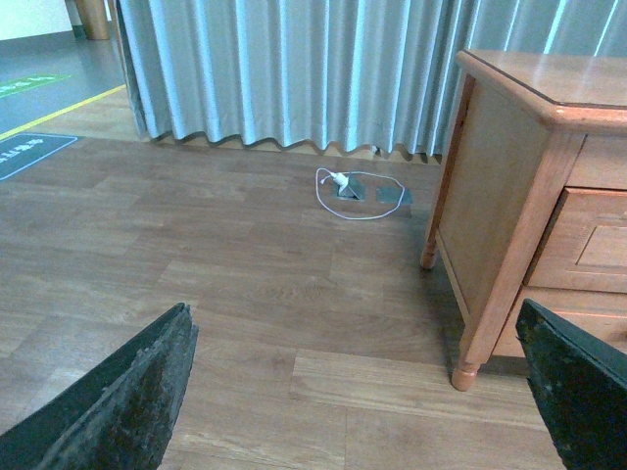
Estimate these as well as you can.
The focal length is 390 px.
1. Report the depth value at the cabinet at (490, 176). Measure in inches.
23.6 inches
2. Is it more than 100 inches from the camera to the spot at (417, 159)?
no
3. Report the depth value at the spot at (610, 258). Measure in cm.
51.3 centimetres
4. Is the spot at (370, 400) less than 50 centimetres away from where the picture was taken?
no
